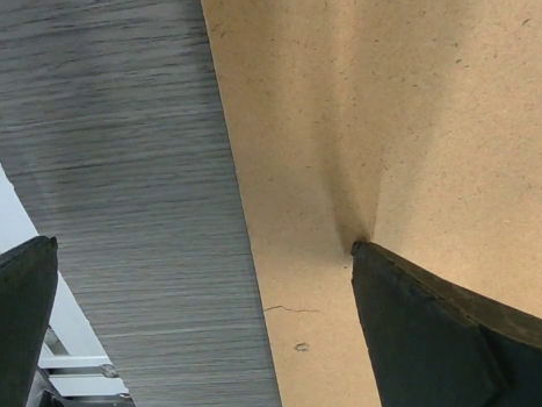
Operator: What is the distance between the camera and point (515, 341)? (in centimeters)
Robot: 7.7 centimetres
Operator: How far apart, point to point, are point (239, 269) and point (251, 256)? (in centimeters)
Robot: 0.7 centimetres
Operator: Please estimate how far point (347, 391) lies from point (478, 107). (in centimeters)
Robot: 14.3 centimetres
Operator: depth of point (239, 269)
(in centimeters)
Robot: 16.6 centimetres
